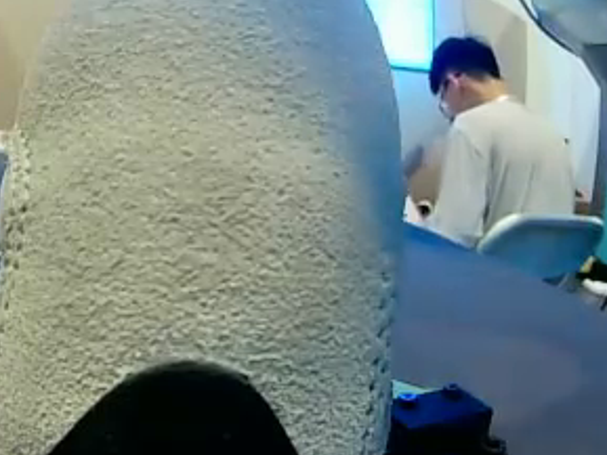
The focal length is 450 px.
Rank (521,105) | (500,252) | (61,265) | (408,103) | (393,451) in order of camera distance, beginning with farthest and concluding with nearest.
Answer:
1. (408,103)
2. (521,105)
3. (500,252)
4. (393,451)
5. (61,265)

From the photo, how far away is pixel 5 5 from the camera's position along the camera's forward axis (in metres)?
1.882

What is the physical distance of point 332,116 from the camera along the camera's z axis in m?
0.064

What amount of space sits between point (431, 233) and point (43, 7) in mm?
2462

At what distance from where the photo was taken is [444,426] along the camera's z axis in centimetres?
7.7

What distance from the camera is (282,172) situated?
59 mm

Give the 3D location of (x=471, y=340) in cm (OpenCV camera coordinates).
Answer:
(10.1, 6.5, 24.2)

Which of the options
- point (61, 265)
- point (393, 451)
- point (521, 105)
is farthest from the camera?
point (521, 105)

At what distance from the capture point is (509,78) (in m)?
2.682

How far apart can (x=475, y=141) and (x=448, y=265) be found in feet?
1.952

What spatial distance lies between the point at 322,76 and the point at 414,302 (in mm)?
250

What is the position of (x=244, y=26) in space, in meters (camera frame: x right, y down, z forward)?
(-0.007, -0.029, 0.059)

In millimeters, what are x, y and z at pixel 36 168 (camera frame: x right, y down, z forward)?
(-36, -8, 52)

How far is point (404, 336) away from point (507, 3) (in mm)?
3942

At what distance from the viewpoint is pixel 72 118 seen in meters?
0.053

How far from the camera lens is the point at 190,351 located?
0.171ft

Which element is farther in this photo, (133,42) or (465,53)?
(465,53)

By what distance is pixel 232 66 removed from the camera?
0.190ft

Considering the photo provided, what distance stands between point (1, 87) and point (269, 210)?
2687 mm

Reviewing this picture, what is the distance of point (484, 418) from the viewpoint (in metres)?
0.080

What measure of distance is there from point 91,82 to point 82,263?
25 mm

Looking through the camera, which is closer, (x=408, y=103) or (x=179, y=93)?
(x=179, y=93)

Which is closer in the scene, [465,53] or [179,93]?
[179,93]
